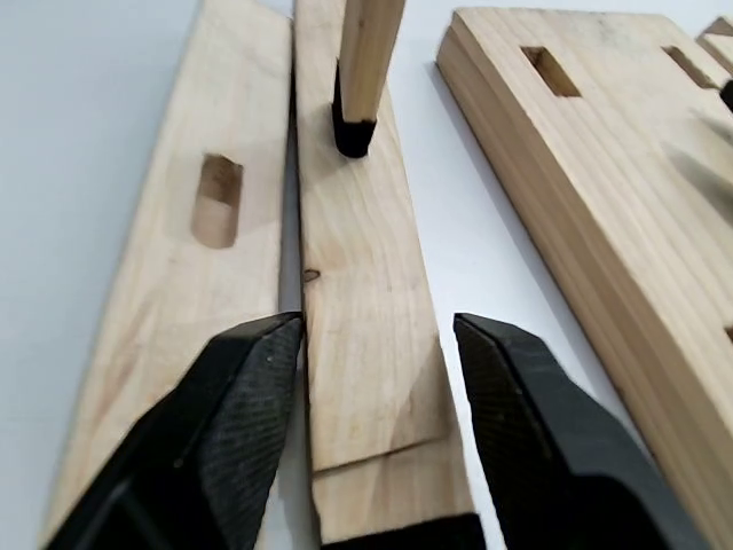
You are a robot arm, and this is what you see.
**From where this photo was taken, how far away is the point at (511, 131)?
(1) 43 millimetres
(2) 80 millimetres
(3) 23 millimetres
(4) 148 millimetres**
(4)

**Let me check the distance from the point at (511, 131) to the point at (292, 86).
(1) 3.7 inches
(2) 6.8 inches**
(1)

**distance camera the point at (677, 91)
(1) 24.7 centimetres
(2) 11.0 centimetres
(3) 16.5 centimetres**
(3)

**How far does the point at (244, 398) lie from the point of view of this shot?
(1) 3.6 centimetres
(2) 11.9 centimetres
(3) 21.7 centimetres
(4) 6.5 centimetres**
(4)

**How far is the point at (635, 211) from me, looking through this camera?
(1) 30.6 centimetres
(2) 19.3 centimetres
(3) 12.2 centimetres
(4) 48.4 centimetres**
(3)

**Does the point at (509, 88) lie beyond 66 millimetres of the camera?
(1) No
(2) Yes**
(2)

